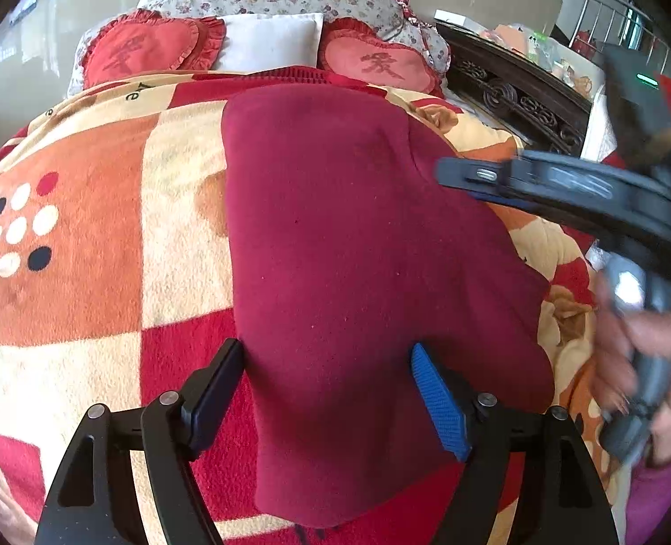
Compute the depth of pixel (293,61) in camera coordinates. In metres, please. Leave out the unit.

0.555

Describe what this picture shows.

A folded maroon piece of fabric lies on a bed with a colourful blanket and several pillows, with black gripper jaws in the foreground and a hand holding a similar black device at the right.

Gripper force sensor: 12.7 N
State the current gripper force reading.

12.7 N

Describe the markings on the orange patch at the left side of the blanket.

It has a cluster of round dots in white, red and black.

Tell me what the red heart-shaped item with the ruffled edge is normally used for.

It is a cushion, used for decoration or for resting against.

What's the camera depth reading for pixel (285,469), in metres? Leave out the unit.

0.098

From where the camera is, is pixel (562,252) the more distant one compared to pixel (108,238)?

Yes.

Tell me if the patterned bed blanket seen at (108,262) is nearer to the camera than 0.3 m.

Yes.

